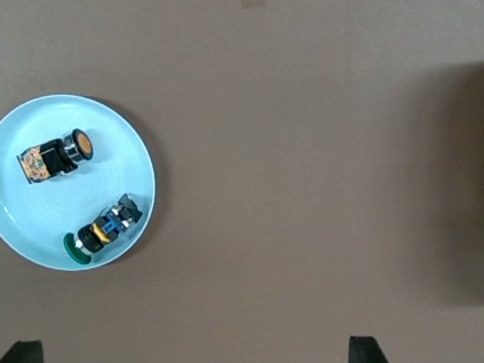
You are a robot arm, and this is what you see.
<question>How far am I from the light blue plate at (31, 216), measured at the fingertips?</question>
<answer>Around 441 millimeters.</answer>
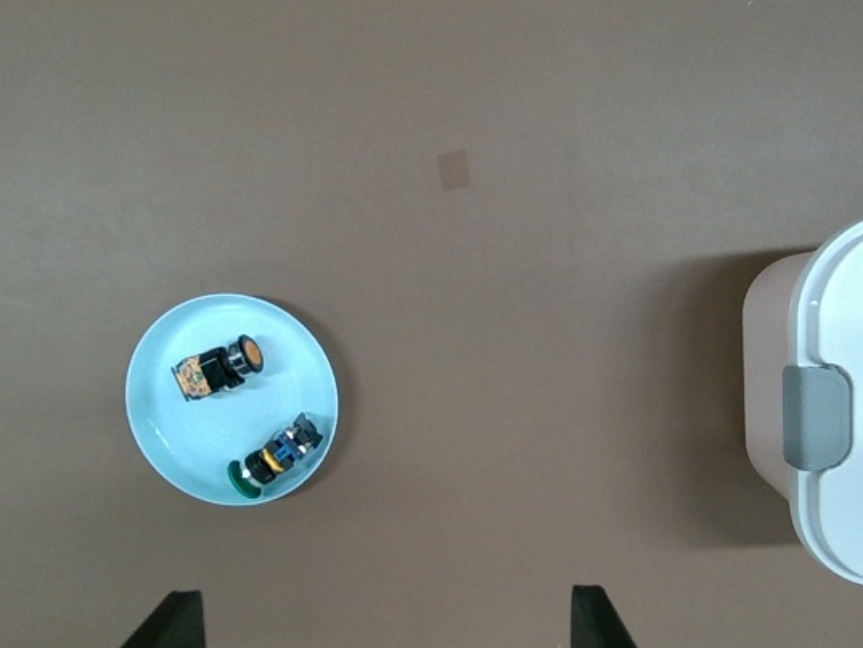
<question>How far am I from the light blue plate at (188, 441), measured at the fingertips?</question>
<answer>Around 441 millimeters.</answer>
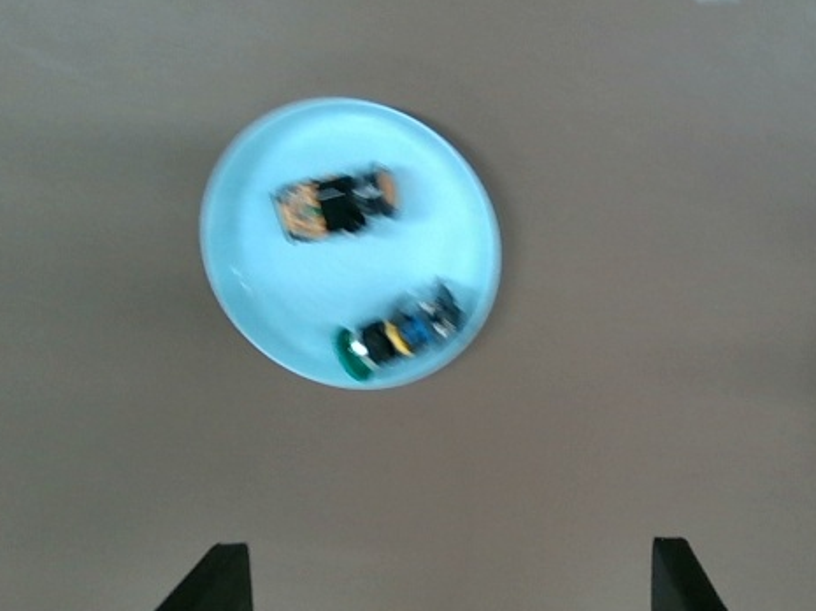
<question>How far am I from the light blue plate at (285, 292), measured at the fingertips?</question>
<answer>Around 322 millimeters.</answer>
